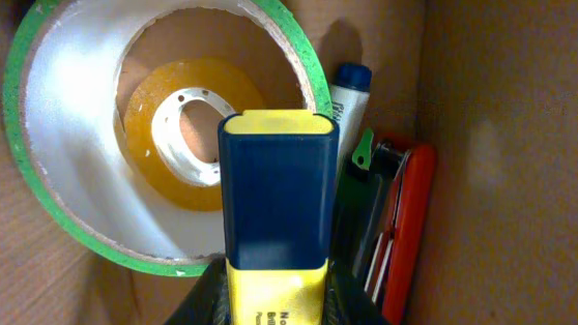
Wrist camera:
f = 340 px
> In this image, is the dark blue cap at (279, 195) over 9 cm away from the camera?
No.
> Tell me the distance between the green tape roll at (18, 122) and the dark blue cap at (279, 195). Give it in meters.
0.079 m.
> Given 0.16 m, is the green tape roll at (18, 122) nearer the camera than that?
Yes.
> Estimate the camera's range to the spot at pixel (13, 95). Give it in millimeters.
88 mm.
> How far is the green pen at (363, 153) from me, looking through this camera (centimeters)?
11.9 cm.
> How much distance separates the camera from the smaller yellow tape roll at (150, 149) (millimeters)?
128 mm.
